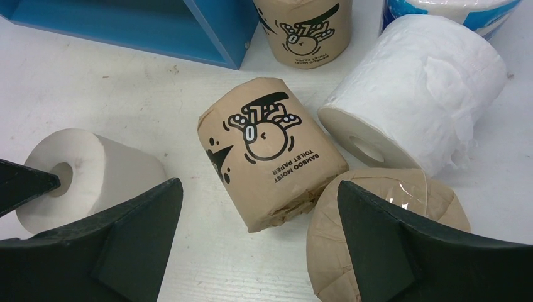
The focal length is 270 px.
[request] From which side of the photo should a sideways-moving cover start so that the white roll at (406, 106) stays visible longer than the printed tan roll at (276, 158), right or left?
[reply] left
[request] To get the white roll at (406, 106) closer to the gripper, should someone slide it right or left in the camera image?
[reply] left
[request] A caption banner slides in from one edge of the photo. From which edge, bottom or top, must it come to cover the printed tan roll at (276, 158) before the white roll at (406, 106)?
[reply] bottom
